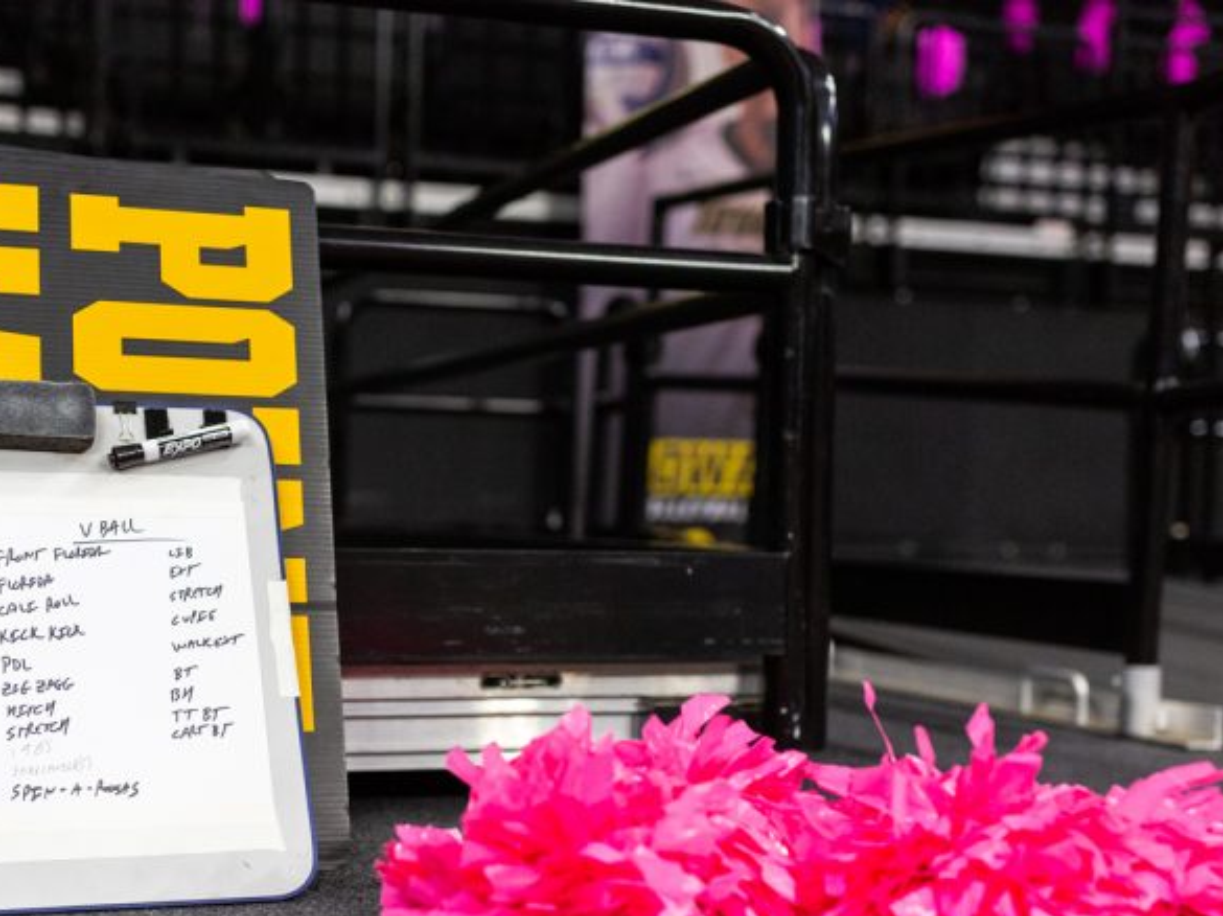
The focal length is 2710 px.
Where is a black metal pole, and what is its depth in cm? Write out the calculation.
Location: (801, 471)
Opposite edges: (795, 741), (826, 76)
Size in the image = √((826 - 795)² + (741 - 76)²) = 666 px
Physical size ≈ 54.5 cm
Distance from the camera = focal length · physical size / size in the image = 2710 · 54.5 / 666 = 221.8 cm
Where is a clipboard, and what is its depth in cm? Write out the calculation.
Location: (107, 655)
Opposite edges: (65, 387), (145, 902)
Size in the image = √((145 - 65)² + (902 - 387)²) = 521 px
Physical size ≈ 34.1 cm
Distance from the camera = focal length · physical size / size in the image = 2710 · 34.1 / 521 = 177.4 cm
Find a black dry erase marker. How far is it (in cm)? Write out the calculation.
Location: (172, 446)
Opposite edges: (111, 461), (233, 433)
Size in the image = √((233 - 111)² + (461 - 433)²) = 125 px
Physical size ≈ 8.4 cm
Distance from the camera = focal length · physical size / size in the image = 2710 · 8.4 / 125 = 182.1 cm
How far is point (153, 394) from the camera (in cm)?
187.6
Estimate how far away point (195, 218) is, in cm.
192.5
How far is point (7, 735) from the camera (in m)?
1.74
